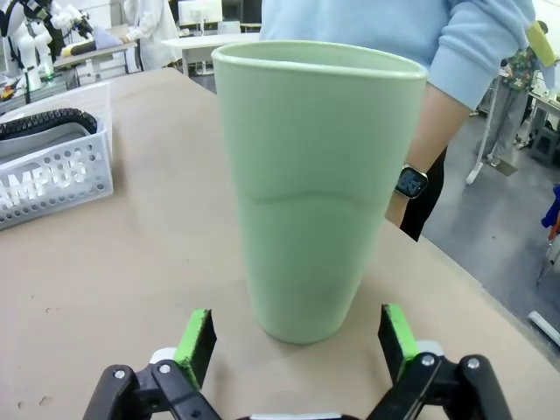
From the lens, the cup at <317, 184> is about 110mm away.
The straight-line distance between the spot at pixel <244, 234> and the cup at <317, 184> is 54mm.
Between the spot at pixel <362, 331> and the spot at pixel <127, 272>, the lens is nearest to the spot at pixel <362, 331>.
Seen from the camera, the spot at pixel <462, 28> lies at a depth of 267mm.
